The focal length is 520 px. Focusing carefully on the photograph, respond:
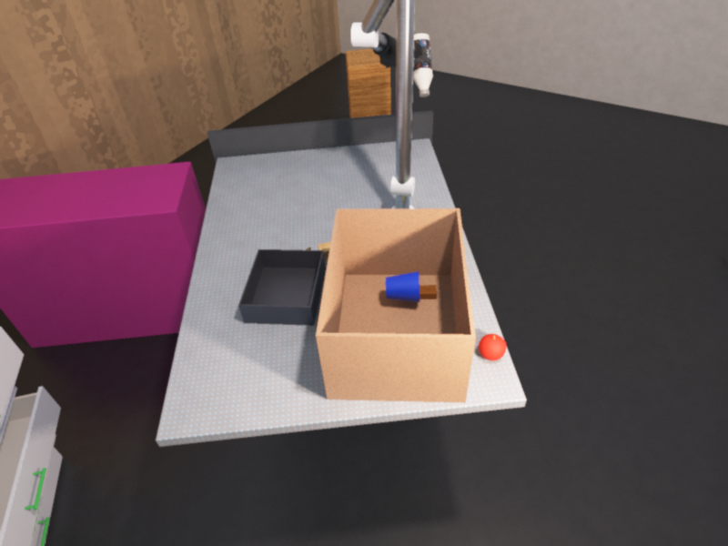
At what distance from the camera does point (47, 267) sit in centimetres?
214.4

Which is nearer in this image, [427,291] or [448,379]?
[448,379]

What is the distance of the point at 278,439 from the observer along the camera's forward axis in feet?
6.756

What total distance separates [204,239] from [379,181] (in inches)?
23.60

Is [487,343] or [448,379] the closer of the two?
[448,379]

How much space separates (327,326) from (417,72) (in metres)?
0.872

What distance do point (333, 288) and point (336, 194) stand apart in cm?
60.5

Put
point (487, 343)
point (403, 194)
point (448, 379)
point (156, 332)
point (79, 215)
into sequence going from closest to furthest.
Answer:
point (448, 379), point (487, 343), point (403, 194), point (79, 215), point (156, 332)

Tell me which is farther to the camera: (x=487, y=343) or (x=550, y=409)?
(x=550, y=409)

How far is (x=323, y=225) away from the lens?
5.185 feet

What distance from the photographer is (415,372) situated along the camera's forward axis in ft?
3.424

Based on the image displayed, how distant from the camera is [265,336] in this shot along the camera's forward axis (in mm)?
1272

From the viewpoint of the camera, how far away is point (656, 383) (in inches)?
84.97

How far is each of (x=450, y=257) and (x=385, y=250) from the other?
0.172 meters

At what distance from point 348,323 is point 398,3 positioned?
0.758 m

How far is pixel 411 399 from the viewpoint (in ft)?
3.652

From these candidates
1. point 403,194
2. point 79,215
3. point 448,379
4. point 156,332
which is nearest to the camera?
point 448,379

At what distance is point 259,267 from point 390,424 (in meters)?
0.999

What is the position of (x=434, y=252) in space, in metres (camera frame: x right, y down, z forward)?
(0.183, -0.053, 1.338)

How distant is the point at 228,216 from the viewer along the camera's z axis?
163.9 centimetres

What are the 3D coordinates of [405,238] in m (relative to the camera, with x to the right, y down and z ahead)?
(0.105, -0.087, 1.312)

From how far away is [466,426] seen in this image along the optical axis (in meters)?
2.061

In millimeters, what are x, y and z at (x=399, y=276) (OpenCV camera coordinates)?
(87, 8, 1277)
